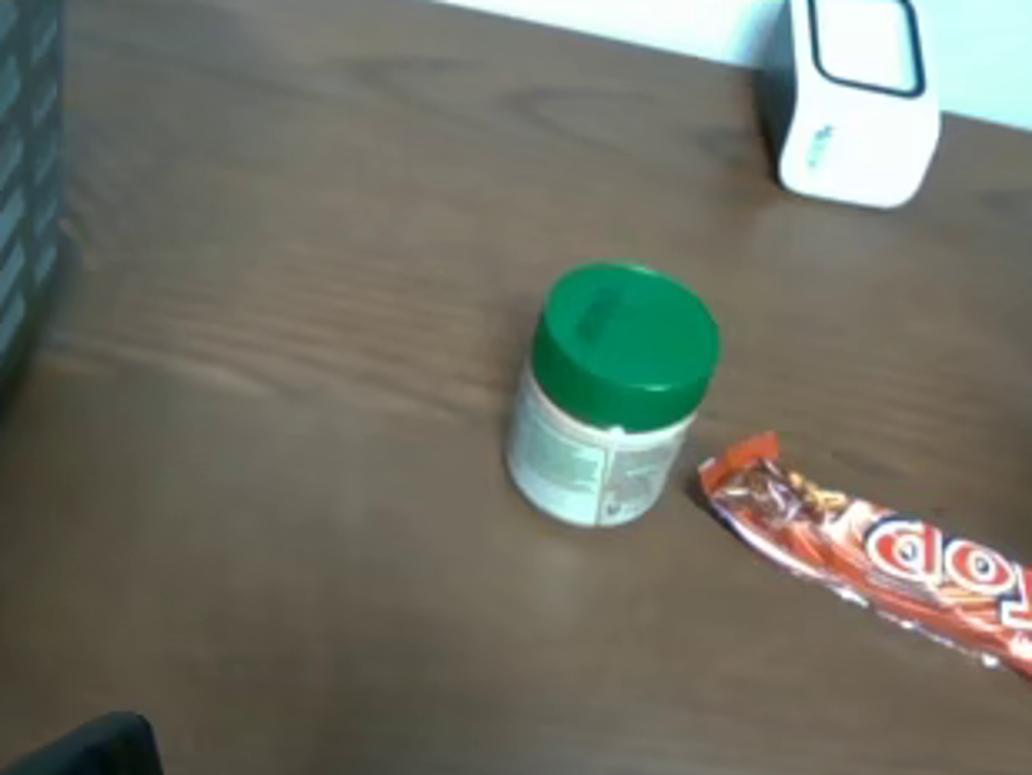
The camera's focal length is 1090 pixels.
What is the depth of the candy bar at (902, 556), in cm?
44.7
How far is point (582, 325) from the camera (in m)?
0.38
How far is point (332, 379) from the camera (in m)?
0.44
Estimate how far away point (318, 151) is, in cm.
53.3
